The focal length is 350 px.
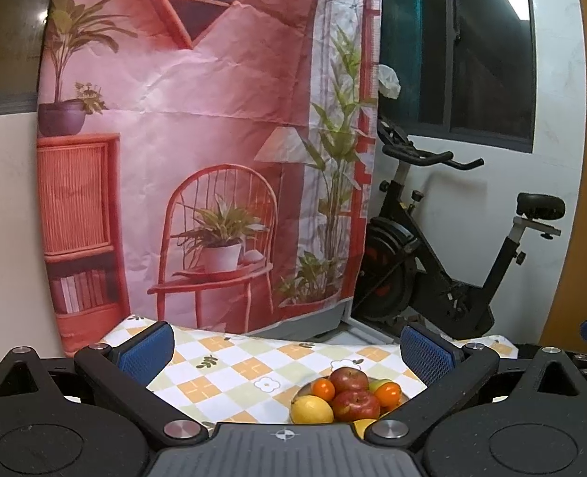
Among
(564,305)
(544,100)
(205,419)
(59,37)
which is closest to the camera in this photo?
(205,419)

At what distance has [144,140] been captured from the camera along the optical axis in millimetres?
821

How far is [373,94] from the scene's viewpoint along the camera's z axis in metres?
1.364

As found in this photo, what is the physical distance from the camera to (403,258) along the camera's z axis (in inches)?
58.16

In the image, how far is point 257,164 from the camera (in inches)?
42.80

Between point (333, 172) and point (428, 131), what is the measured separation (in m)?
0.771

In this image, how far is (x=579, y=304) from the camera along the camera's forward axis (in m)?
0.736

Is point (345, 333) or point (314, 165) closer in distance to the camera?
point (314, 165)

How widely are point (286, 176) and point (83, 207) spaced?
25.97 inches

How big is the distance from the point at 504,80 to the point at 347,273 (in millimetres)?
1223

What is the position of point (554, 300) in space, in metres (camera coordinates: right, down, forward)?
(0.753, 0.176, 0.800)

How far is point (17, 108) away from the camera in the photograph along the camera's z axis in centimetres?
80.1

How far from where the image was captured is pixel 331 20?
112.4cm

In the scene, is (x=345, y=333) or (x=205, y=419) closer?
(x=205, y=419)

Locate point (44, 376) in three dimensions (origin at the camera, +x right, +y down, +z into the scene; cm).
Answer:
(-6.3, 3.5, 6.8)

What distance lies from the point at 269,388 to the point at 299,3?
1.146m

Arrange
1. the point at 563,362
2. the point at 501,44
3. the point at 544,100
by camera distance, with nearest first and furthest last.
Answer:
the point at 563,362, the point at 544,100, the point at 501,44

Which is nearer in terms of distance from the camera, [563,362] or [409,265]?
[563,362]

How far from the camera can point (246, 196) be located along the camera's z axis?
1.086 metres

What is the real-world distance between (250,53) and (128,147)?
18.21 inches

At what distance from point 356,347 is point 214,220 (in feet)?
1.867

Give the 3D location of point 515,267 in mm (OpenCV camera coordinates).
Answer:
(1012, 130, 1380)

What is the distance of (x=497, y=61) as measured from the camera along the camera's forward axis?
1369 millimetres
